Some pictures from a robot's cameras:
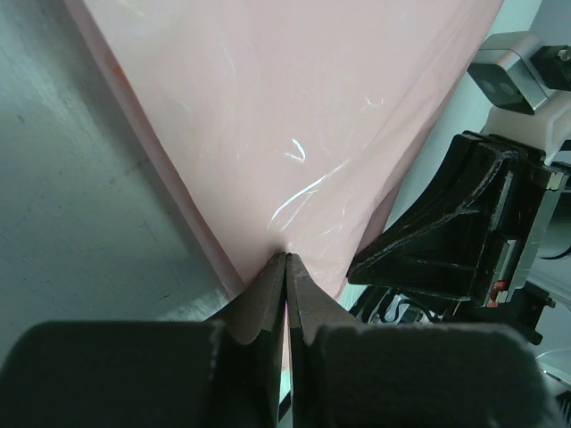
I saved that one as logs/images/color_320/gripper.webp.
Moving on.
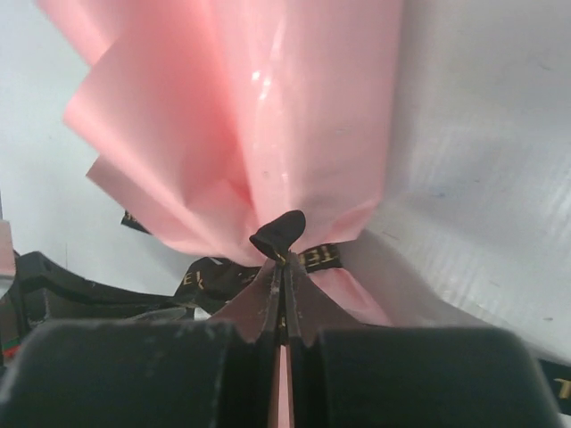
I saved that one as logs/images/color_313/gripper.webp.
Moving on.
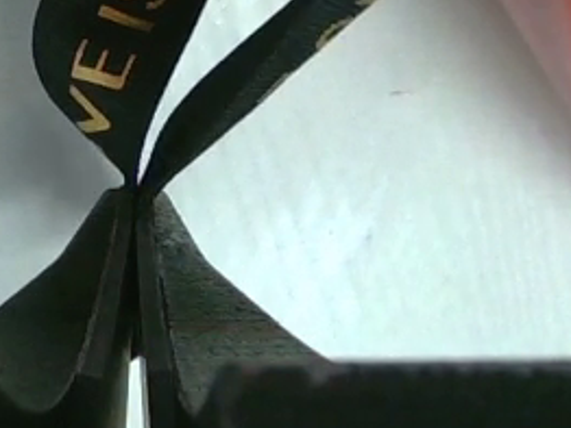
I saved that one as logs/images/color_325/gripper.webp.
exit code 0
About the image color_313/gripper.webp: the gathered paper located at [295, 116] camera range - 5.4 in
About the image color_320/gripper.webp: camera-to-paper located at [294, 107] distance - 5.3 in
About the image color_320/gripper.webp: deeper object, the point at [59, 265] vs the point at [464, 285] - the point at [464, 285]
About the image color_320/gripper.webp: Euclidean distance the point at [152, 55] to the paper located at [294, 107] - 2.6 in
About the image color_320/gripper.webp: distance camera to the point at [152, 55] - 3.0 in
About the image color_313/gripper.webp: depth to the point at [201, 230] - 6.8 in
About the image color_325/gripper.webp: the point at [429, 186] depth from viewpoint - 7.9 in
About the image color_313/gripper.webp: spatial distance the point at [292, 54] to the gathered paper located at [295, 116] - 0.9 in
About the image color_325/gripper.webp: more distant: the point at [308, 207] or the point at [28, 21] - the point at [308, 207]
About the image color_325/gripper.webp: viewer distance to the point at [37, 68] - 5.3 in
